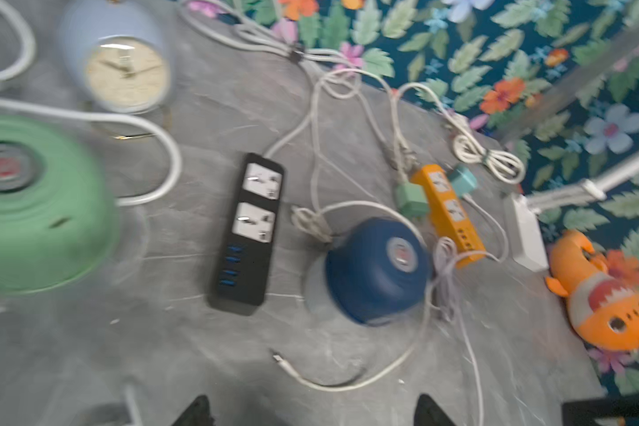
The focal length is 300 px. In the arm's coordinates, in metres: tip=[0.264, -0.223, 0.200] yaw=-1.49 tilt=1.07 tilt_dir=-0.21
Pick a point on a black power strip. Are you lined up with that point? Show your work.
Black power strip: at (242, 267)
Spot straight below the gripper: (210, 421)
Gap right in the picture ~ 0.003 m
Gap up in the picture ~ 0.111 m
Picture right, in the arm's axes = (cos(yaw), sin(yaw)) = (cos(-1.49), sin(-1.49)) = (0.081, -0.997)
Picture up, in the arm's axes = (-sin(yaw), cos(yaw)) = (0.997, 0.081)
Move = gap right * picture right + gap up * picture up = 0.003 * (0.081, -0.997) + 0.111 * (0.997, 0.081) = (0.111, 0.006) m
Target = tip + move = (0.264, -0.223) + (0.111, 0.006) = (0.375, -0.217) m
Length of the move = sqrt(0.111**2 + 0.006**2) = 0.111 m
Lined up (within 0.02 m)? 0.111 >= 0.02, so no
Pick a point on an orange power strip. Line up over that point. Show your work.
Orange power strip: at (450, 219)
Spot straight below the gripper: (210, 421)
Gap right in the picture ~ 0.301 m
Gap up in the picture ~ 0.249 m
Picture right, in the arm's axes = (cos(yaw), sin(yaw)) = (cos(-1.49), sin(-1.49)) = (0.081, -0.997)
Picture up, in the arm's axes = (-sin(yaw), cos(yaw)) = (0.997, 0.081)
Move = gap right * picture right + gap up * picture up = 0.301 * (0.081, -0.997) + 0.249 * (0.997, 0.081) = (0.273, -0.280) m
Target = tip + move = (0.264, -0.223) + (0.273, -0.280) = (0.537, -0.503) m
Length of the move = sqrt(0.273**2 + (-0.280)**2) = 0.391 m
Already lined up (within 0.02 m)? 0.391 >= 0.02, so no
